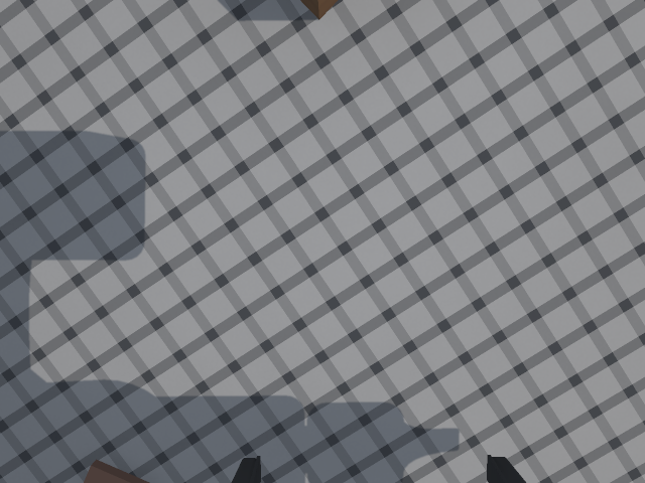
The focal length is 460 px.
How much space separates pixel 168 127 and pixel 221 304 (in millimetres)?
49

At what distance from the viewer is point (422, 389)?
0.414 ft

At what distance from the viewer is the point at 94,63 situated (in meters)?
0.118

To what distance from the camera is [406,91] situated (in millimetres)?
117

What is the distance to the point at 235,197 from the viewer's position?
0.397 ft

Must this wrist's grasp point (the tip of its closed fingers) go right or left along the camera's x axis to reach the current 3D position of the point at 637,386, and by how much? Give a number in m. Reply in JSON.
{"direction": "right", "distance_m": 0.073}

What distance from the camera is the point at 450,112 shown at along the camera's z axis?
11.8 centimetres

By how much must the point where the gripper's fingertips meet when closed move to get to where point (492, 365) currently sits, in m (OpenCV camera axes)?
(0.034, -0.022, 0.011)

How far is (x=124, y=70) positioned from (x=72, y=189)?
34mm

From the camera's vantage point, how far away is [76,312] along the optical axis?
0.125m

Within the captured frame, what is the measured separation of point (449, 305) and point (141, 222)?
8.6cm

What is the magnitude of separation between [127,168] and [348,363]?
7.9 cm

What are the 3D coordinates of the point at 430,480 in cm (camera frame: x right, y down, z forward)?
(3.1, 6.8, 12.9)

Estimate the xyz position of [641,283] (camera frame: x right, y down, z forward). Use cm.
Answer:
(8.5, 1.1, 12.2)

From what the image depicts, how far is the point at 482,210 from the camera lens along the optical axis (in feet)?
0.395

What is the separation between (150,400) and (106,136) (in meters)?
0.073

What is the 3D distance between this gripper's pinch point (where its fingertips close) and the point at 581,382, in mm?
62

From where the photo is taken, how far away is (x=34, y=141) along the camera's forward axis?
12.0 cm

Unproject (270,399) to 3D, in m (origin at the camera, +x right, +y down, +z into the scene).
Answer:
(-0.014, 0.044, 0.127)

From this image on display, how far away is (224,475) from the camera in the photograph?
0.426 ft

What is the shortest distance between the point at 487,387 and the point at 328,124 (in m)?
0.084
